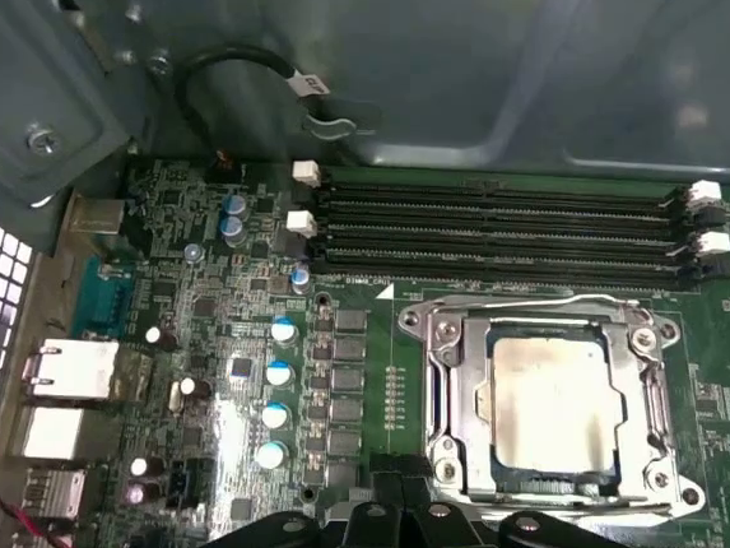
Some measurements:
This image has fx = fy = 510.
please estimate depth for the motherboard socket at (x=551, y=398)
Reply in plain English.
The motherboard socket at (x=551, y=398) sits about 169 millimetres away.
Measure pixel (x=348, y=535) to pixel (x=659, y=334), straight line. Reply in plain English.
141 millimetres or so.
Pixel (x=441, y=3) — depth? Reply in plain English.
137 millimetres.
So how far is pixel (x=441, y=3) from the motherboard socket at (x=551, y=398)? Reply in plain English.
It comes to 127 millimetres.
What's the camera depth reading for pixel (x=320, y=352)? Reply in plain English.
The depth is 180 millimetres.
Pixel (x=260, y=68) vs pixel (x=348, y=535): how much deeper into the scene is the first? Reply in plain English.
56 millimetres more distance.
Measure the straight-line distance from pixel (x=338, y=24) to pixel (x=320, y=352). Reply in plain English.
The distance is about 106 millimetres.
